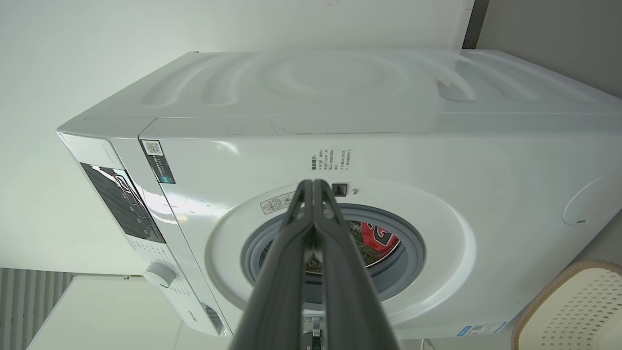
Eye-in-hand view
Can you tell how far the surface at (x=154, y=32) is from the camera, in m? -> 0.741 m.
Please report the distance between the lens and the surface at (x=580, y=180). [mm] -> 327 mm.
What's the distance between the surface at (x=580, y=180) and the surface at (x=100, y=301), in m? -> 1.847 m.
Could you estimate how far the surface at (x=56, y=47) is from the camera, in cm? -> 74.5 cm.
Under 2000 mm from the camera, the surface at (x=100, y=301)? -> Yes.
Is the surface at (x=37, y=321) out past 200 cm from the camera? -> No.
